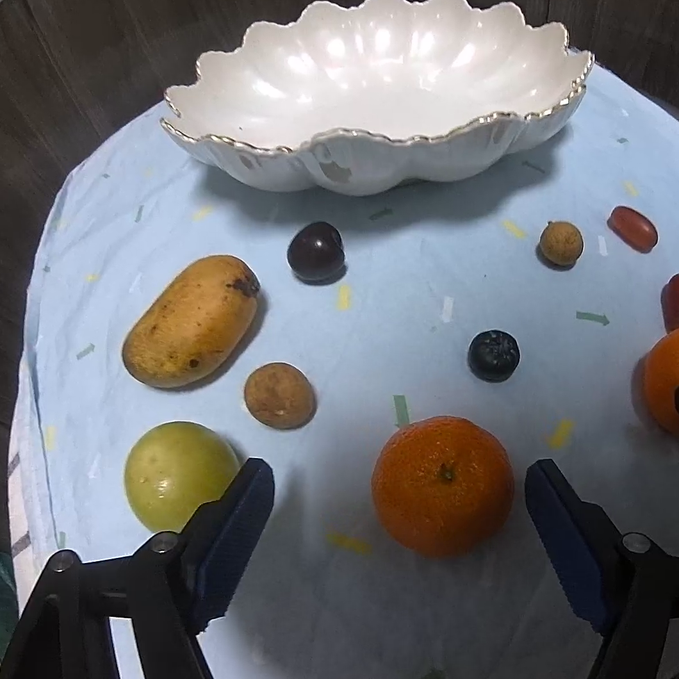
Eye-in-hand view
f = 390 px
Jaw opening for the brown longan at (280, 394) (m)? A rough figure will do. The real-world width of the brown longan at (280, 394) is close to 0.03m.
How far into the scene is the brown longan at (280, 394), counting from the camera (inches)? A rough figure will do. Seen from the camera, the brown longan at (280, 394) lies at a depth of 6in.
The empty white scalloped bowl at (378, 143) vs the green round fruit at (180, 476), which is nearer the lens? Of the green round fruit at (180, 476) and the empty white scalloped bowl at (378, 143), the one nearer the lens is the green round fruit.
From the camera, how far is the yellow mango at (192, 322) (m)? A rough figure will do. The distance from the camera to the yellow mango at (192, 322) is 0.15m.
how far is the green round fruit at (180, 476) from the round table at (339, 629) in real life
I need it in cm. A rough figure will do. The direct distance between the round table at (339, 629) and the green round fruit at (180, 476) works out to 8cm.
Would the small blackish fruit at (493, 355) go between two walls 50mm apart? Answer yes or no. Yes
